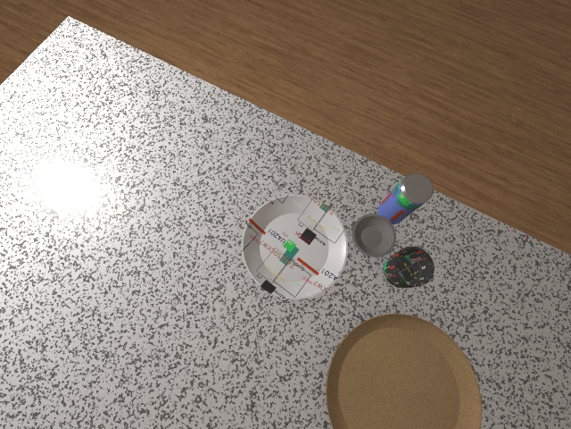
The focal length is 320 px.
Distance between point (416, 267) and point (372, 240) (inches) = 3.7 inches
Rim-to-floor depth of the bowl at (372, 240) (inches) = 0.7 inches
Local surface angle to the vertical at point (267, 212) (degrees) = 58°
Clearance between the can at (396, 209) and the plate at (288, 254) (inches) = 3.2 inches
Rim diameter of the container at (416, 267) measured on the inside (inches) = 2.4 inches
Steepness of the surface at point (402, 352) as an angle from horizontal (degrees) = 0°
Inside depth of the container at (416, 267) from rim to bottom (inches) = 2.6 inches
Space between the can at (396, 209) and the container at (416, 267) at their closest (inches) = 2.3 inches
